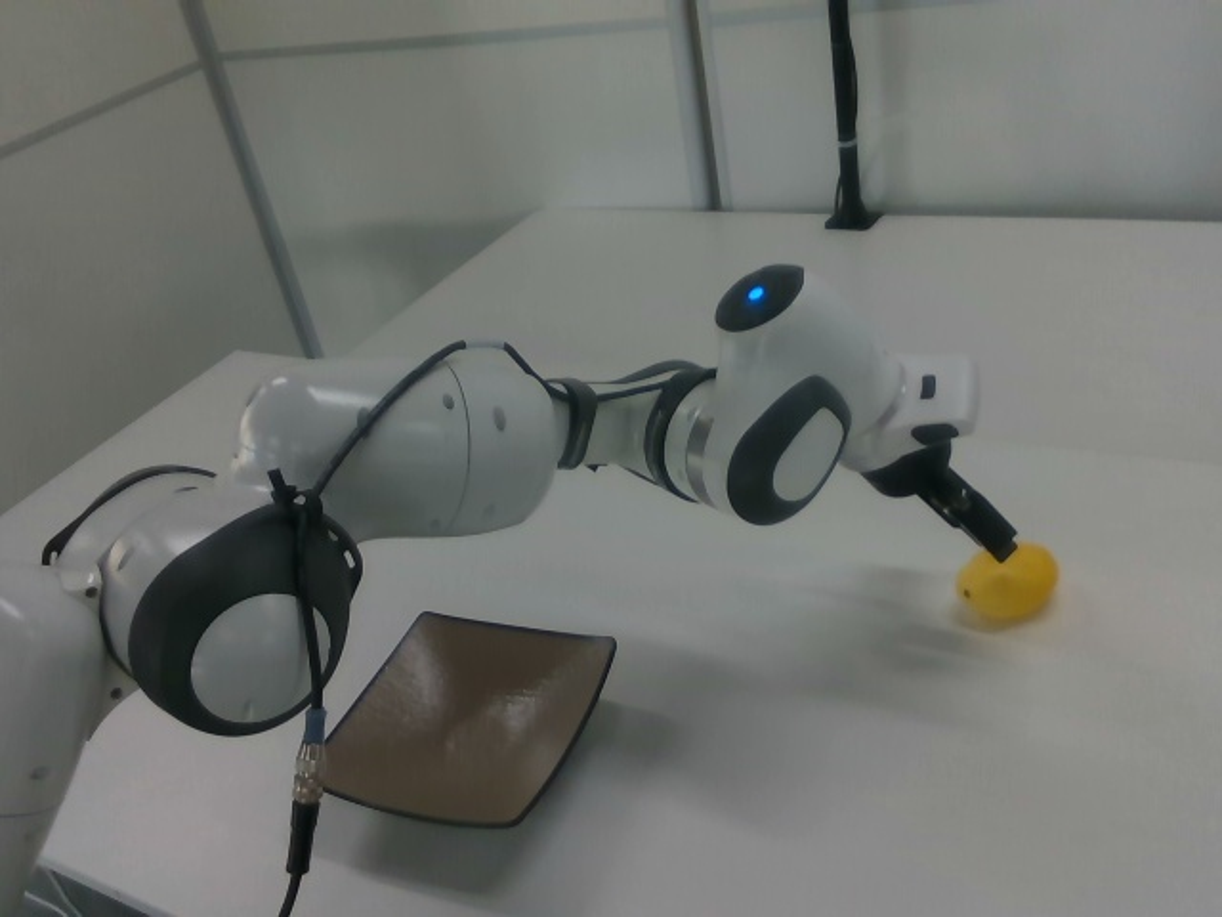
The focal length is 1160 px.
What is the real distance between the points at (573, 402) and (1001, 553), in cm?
39.4
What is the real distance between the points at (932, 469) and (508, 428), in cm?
39.9
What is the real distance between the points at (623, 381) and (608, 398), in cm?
3.8
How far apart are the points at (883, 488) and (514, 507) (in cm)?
37.0
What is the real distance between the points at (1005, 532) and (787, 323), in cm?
28.5
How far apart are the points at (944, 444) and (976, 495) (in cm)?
4.7
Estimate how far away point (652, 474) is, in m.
0.884
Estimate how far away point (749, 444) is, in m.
0.792
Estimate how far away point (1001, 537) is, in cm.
93.0
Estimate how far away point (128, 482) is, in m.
0.677
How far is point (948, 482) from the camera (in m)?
0.926
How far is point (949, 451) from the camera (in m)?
0.922
